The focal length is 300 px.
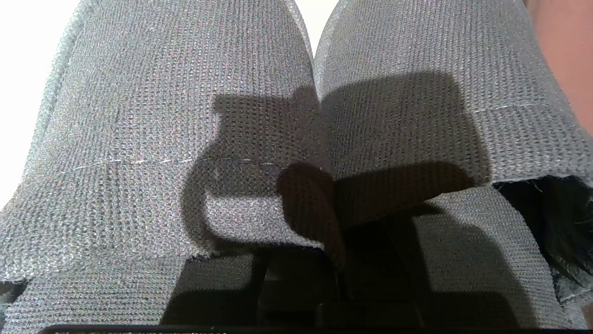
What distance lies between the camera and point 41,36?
0.47m
